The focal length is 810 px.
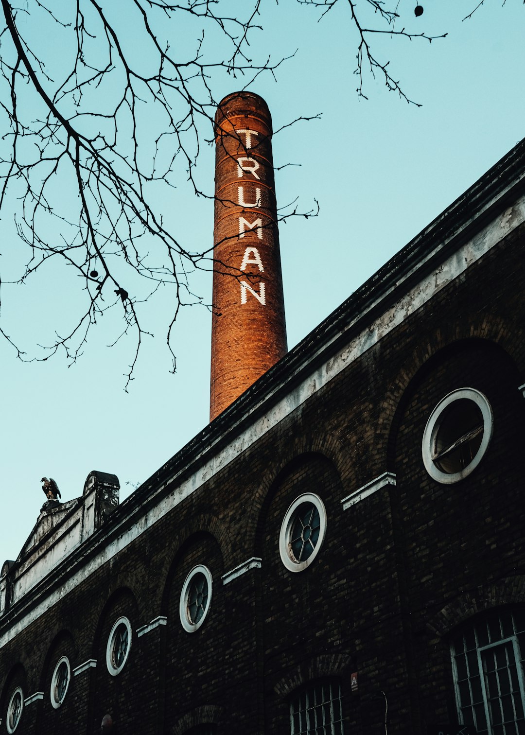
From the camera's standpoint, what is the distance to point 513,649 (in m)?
7.92

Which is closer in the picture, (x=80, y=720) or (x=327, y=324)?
(x=327, y=324)

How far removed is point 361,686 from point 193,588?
501 centimetres

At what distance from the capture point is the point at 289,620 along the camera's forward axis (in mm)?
11039

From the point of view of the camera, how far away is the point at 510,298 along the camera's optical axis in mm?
9031

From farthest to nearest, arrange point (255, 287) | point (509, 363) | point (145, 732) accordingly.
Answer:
point (255, 287)
point (145, 732)
point (509, 363)

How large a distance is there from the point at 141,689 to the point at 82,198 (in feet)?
36.6

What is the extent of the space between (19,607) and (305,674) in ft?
40.5

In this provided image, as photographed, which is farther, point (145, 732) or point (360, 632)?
point (145, 732)

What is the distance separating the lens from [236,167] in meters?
23.9

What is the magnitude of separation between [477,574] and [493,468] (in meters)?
1.12

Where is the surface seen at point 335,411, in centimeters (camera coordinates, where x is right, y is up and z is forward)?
(101, -62, 1126)

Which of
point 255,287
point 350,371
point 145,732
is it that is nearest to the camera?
point 350,371

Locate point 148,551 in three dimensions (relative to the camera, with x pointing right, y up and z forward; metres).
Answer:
(-2.13, -3.43, 15.20)

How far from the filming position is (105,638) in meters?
16.1

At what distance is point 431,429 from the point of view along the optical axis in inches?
380

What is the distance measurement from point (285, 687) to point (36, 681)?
9846 millimetres

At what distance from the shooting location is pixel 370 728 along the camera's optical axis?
902 centimetres

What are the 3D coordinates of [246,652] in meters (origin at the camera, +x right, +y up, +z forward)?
(-0.23, -4.06, 11.58)

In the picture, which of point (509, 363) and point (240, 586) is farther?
point (240, 586)

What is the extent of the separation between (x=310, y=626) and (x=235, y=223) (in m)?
14.9

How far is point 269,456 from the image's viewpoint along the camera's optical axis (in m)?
12.4

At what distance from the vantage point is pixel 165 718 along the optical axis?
13.3 metres
